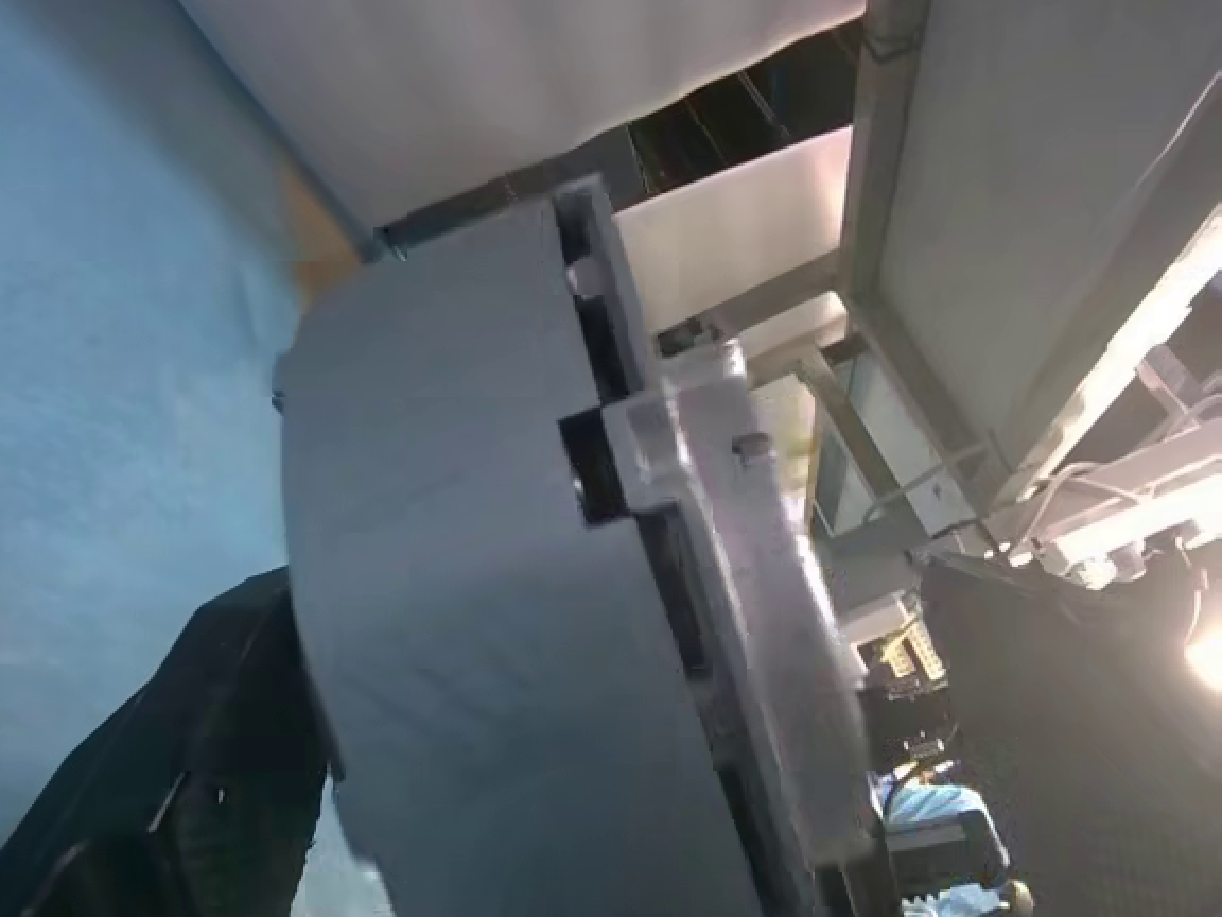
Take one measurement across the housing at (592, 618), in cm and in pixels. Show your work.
Physical size: about 4.2 cm
Endpoints: (313, 681), (817, 569)
Size in the image = sqrt((817 - 313)^2 + (681 - 569)^2) = 516 px
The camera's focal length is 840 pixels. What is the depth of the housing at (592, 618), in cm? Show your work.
Distance = focal length * physical size / size in the image = 840 * 4.2 / 516 = 6.8 cm
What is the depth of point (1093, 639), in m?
0.073
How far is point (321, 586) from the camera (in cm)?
6.7
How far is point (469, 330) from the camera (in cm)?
7.3
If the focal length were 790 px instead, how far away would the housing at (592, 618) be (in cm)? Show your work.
Distance = focal length * physical size / size in the image = 790 * 4.2 / 516 = 6.4 cm
